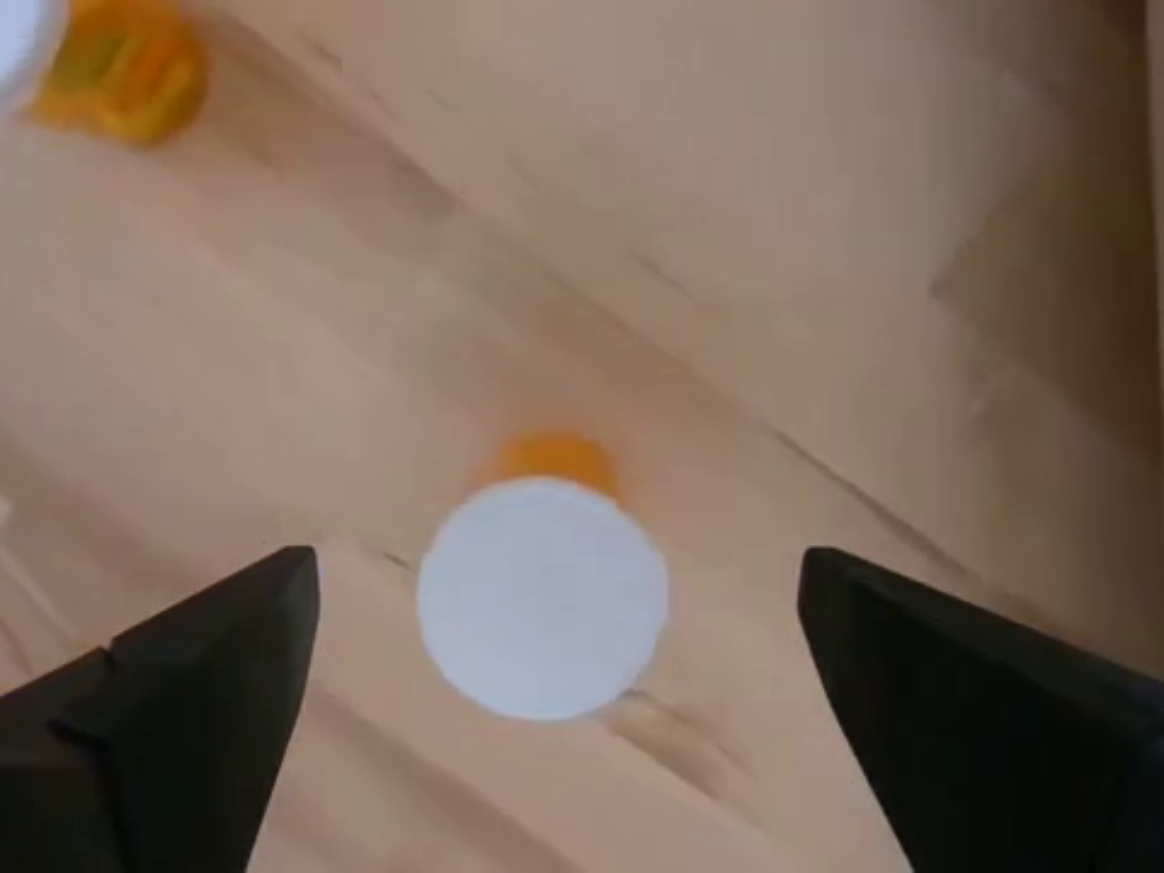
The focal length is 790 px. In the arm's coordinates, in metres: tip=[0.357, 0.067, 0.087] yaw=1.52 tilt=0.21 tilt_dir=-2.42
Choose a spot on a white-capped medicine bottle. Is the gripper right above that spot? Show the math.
White-capped medicine bottle: at (544, 595)
Going straight down, the gripper lands at: (576, 516)
Error right in the picture ≈ -0.005 m
Error up in the picture ≈ -0.014 m
Picture right, in the arm's axes = (cos(yaw), sin(yaw)) = (cos(1.52), sin(1.52)) = (0.051, 0.999)
Picture up, in the arm's axes = (-sin(yaw), cos(yaw)) = (-0.999, 0.051)
Move = error right * picture right + error up * picture up = -0.005 * (0.051, 0.999) + (-0.014) * (-0.999, 0.051) = (0.014, -0.006) m
New position = tip + move = (0.357, 0.067) + (0.014, -0.006) = (0.371, 0.061) m
Distance to move = sqrt(0.014^2 + (-0.006)^2) = 0.015 m
Lined up (within 0.02 m)? 0.015 < 0.02, so yes
